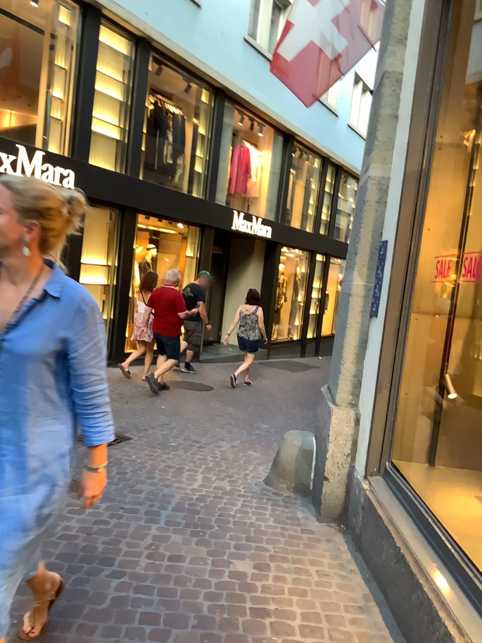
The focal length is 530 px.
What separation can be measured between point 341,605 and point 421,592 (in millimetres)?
477

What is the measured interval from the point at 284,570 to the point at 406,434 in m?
1.00

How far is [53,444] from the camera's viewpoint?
4.92ft

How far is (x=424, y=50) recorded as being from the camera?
9.41 ft

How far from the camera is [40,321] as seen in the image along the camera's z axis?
4.78 ft

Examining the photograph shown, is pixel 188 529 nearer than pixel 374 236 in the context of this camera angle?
Yes

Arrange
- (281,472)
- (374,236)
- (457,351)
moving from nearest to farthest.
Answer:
(457,351)
(374,236)
(281,472)

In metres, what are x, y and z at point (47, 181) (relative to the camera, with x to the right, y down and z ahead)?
(-0.53, -0.37, 1.48)

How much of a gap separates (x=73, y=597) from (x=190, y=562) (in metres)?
0.59

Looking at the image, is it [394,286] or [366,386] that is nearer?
[394,286]

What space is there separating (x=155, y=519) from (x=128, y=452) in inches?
51.6

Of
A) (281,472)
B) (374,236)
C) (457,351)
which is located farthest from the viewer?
(281,472)

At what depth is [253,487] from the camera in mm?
3752

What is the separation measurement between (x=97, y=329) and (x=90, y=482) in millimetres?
493

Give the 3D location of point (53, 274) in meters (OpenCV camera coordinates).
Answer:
(-0.55, -0.12, 1.56)

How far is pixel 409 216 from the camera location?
2.90 metres

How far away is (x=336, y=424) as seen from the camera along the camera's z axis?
3.29m

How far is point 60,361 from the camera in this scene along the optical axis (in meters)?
1.51

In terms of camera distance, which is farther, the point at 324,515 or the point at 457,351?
the point at 324,515

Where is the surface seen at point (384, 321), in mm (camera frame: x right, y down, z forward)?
(805, 39, 2986)

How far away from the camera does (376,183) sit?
10.6 feet

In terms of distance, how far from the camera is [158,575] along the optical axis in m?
2.45

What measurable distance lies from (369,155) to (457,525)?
7.29 ft
